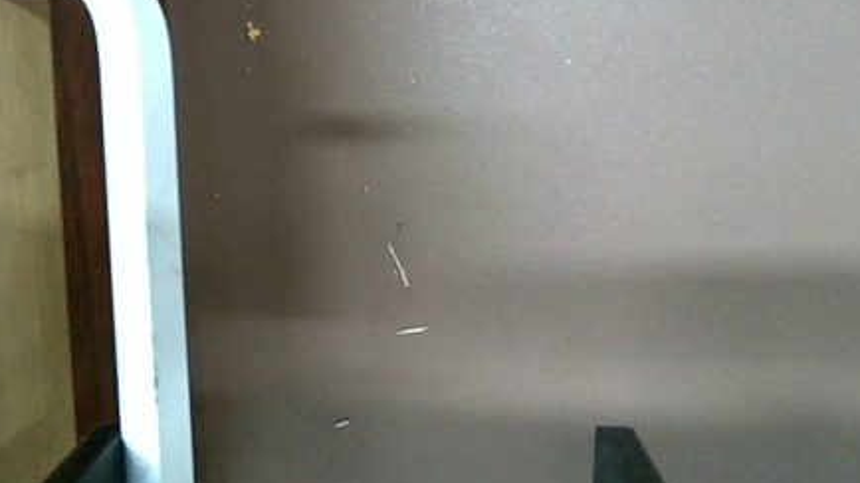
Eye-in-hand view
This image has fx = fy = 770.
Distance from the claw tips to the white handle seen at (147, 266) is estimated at 0.064 meters.
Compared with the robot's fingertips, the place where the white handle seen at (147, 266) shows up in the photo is higher.
